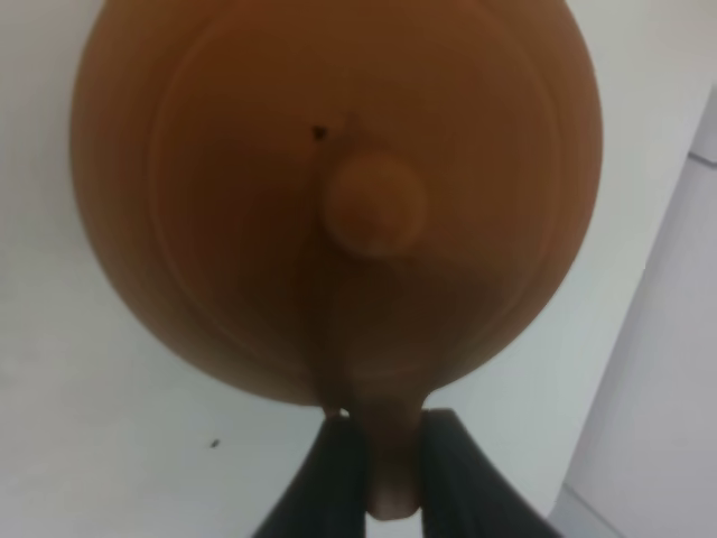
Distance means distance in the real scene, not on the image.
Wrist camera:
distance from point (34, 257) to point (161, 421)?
9.2cm
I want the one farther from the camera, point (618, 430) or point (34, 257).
Point (618, 430)
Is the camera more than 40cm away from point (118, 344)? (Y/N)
N
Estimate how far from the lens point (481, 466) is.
9.5cm
